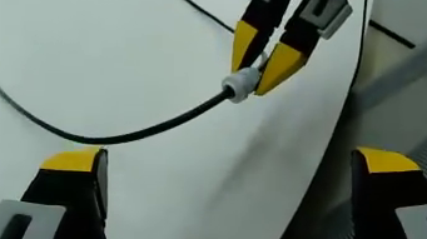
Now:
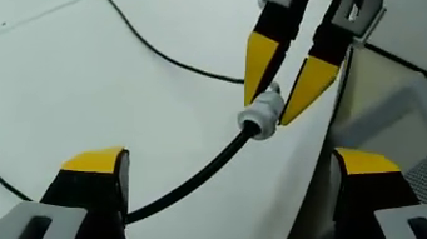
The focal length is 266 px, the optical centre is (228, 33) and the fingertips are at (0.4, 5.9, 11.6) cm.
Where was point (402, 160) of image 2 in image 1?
[424, 125]
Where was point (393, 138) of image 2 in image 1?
[416, 96]
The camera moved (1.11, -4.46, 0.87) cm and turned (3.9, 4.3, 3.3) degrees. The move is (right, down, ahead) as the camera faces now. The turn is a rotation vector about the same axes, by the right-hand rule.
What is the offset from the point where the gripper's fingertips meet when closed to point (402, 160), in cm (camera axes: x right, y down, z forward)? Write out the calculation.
Match in image 1: (424, 125)
Lens distortion: too large to triangulate
Depth by eye ~ 23.4 cm
Right of the camera ~ 20.2 cm
Down from the camera ~ 14.8 cm
Offset = (right, down, depth) - fingertips = (20.2, 14.8, 23.4) - (0.4, 5.9, 11.6) = (19.8, 8.9, 11.8) cm
Is that point where the fingertips would close? no
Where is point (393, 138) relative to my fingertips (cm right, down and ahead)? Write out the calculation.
Match in image 1: (416, 96)
Lens distortion: too large to triangulate
Depth by eye ~ 26.6 cm
Right of the camera ~ 20.6 cm
Down from the camera ~ 13.0 cm
Offset = (right, down, depth) - fingertips = (20.6, 13.0, 26.6) - (0.4, 5.9, 11.6) = (20.2, 7.1, 15.0) cm
Is that point where the fingertips would close? no
